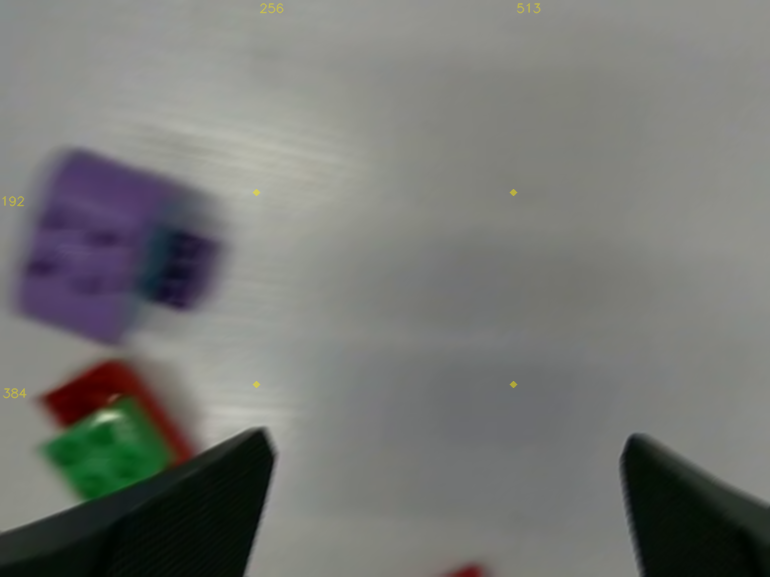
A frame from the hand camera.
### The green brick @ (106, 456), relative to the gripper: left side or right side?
Left

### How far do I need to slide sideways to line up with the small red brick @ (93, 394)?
5.6 inches left

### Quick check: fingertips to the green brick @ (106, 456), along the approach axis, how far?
1.7 inches

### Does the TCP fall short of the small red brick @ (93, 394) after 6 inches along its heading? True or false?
False

